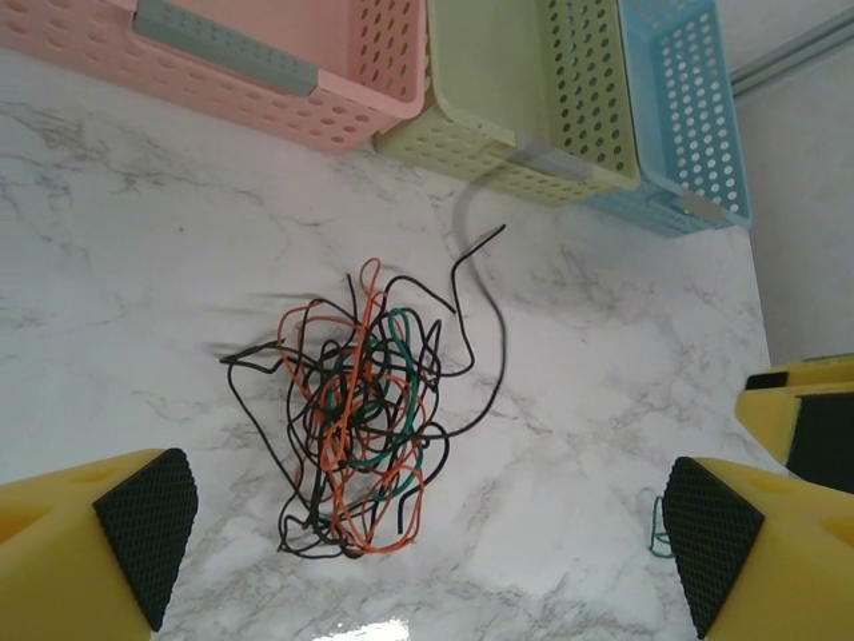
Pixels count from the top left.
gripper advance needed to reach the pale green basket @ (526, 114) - 0.439m
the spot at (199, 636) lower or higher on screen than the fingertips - lower
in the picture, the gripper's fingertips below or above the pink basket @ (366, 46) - below
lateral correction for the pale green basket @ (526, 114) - right
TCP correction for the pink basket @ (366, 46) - 0.047m to the left / 0.063m up
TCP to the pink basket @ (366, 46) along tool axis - 0.327m
